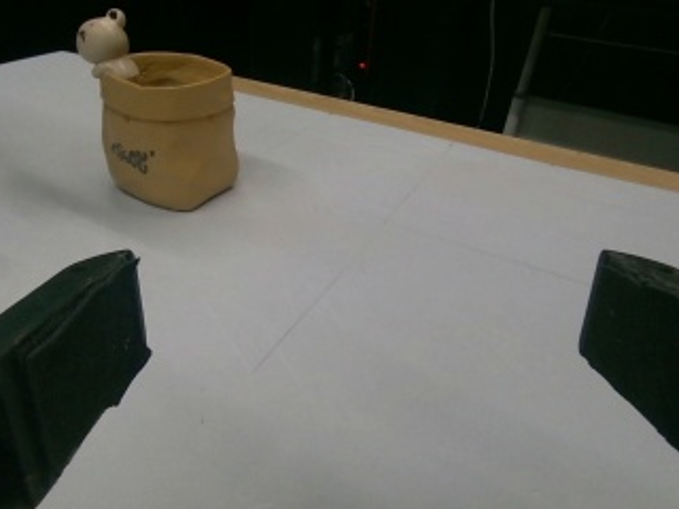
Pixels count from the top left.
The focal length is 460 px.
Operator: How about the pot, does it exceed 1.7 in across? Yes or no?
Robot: Yes
